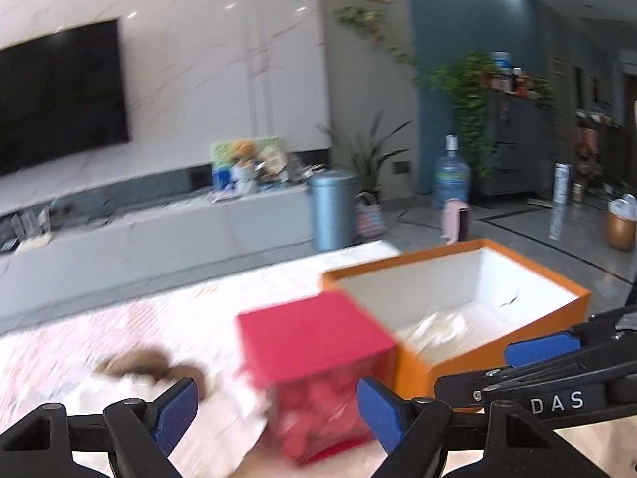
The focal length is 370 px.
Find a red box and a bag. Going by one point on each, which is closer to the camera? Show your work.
Red box: at (307, 352), depth ≈ 30.3 cm
Bag: at (370, 224), depth ≈ 202.6 cm
Comparison: 30.3 < 202.6
Closer to the camera: red box
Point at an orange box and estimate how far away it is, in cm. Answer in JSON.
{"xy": [508, 298], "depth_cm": 48.8}
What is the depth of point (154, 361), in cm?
33.6
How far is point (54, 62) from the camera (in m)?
1.292
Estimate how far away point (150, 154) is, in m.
1.788
